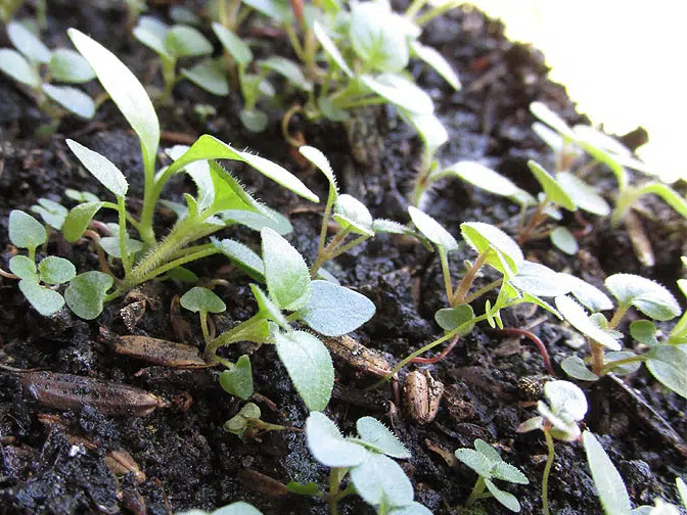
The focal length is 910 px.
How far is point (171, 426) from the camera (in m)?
0.11
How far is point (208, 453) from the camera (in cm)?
11.2
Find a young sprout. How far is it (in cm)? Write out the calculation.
Pixel: (557, 422)
Opposite edges: (543, 512), (566, 381)
Apparent size = √((566 − 543)² + (512 − 381)²) = 133 px
Physical size ≈ 1.5 cm
Distance = focal length × physical size / apparent size = 910 × 1.5 / 133 = 10.3 cm
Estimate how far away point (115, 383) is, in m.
0.11
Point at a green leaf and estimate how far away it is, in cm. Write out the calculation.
Pixel: (252, 159)
Opposite edges: (188, 149), (317, 196)
Apparent size = √((317 − 188)² + (196 − 149)²) = 137 px
Physical size ≈ 1.6 cm
Distance = focal length × physical size / apparent size = 910 × 1.6 / 137 = 10.6 cm
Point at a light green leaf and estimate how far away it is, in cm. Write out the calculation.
Pixel: (122, 91)
Opposite edges: (74, 29), (156, 153)
Apparent size = √((156 − 74)² + (153 − 29)²) = 149 px
Physical size ≈ 1.9 cm
Distance = focal length × physical size / apparent size = 910 × 1.9 / 149 = 11.6 cm
